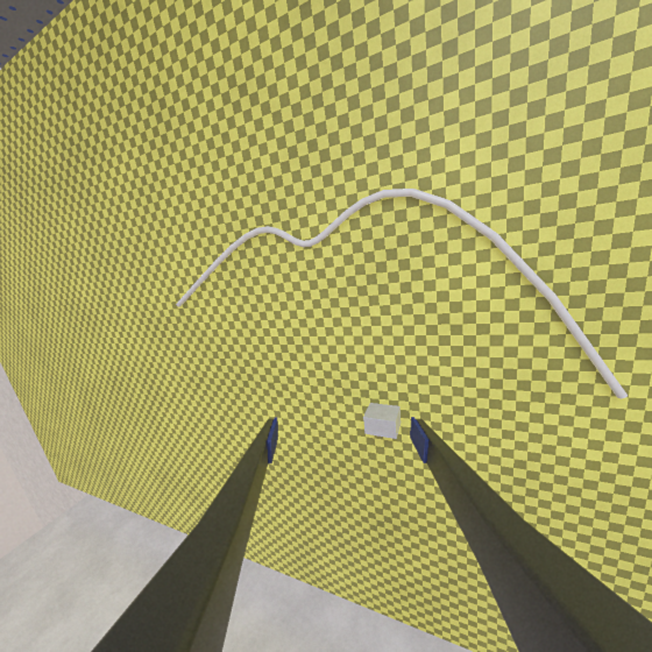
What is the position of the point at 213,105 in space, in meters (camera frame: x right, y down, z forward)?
(-0.096, -0.188, 0.240)

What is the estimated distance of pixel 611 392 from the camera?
19.0 centimetres

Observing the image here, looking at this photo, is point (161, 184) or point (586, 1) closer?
point (586, 1)

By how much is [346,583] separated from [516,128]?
0.50 metres

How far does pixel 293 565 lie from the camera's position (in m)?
0.40

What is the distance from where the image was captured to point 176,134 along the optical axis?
0.862 feet

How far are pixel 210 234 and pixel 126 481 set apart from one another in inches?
20.89

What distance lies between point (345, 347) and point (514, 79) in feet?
0.69

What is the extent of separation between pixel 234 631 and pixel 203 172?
0.63 m

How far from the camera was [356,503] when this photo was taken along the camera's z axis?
31.4cm

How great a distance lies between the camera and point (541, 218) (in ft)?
0.58

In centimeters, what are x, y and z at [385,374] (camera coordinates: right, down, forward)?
(5.4, 4.3, 25.2)

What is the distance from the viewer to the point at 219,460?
39.3cm

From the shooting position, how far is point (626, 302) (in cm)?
17.3

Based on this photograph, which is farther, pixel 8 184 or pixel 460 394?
pixel 8 184

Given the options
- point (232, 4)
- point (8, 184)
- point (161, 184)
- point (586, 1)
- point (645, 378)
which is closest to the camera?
point (586, 1)

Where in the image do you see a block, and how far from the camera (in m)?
[382,420], 0.239 m

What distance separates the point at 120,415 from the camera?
18.33 inches
